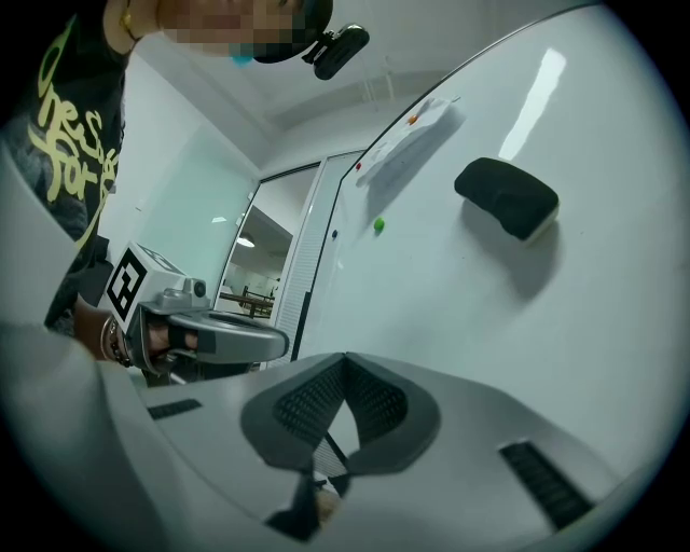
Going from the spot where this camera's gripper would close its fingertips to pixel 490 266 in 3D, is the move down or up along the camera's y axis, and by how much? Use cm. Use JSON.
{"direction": "up", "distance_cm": 5.6}

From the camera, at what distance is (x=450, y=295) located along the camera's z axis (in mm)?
167

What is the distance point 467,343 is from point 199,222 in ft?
6.532

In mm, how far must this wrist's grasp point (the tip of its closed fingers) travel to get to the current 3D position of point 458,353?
132

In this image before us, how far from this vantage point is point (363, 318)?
29.8 cm

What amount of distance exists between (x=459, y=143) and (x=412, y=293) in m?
0.257

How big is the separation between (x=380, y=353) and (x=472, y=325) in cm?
14.4

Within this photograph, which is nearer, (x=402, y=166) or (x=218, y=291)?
(x=402, y=166)

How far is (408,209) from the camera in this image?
0.273m

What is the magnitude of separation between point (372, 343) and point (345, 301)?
0.452 feet

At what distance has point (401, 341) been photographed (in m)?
0.207

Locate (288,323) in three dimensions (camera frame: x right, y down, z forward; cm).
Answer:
(-33.0, 31.7, 90.1)

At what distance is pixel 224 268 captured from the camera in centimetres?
145.3

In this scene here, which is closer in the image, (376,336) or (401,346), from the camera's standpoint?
(401,346)

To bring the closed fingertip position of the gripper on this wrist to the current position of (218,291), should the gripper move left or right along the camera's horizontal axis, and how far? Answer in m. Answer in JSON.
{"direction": "left", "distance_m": 1.253}

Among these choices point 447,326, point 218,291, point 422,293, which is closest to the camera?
point 447,326

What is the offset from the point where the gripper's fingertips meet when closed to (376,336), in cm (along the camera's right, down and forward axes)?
(6.0, 5.6, 14.5)

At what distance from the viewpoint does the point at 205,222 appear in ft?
4.286

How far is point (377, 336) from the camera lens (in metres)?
0.250

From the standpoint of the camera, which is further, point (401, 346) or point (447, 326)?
point (401, 346)

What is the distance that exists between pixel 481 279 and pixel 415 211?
6.26 inches

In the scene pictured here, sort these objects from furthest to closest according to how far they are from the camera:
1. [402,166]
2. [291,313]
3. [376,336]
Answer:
[291,313] → [402,166] → [376,336]

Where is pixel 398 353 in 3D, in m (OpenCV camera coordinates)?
(0.074, 0.115, 0.205)

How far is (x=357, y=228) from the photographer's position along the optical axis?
17.05 inches

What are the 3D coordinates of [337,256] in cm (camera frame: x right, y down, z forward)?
(-2.0, -4.3, 49.5)

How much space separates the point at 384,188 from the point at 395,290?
25.7cm

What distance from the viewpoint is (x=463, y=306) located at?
0.150 m
